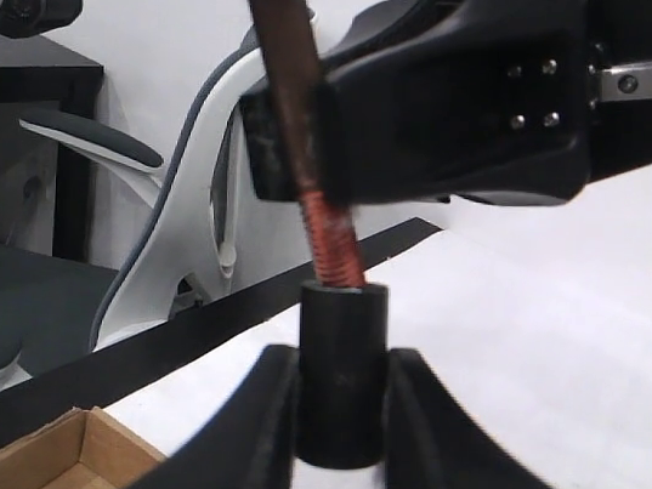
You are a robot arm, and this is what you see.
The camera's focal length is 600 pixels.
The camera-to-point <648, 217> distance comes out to 26.8 in.
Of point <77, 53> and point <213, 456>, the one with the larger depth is point <77, 53>.
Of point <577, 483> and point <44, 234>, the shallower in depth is point <577, 483>.
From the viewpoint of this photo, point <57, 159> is 48.5 in away.
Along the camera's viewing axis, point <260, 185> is 4.4 in out.
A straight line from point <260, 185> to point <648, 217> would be 26.9 in long.
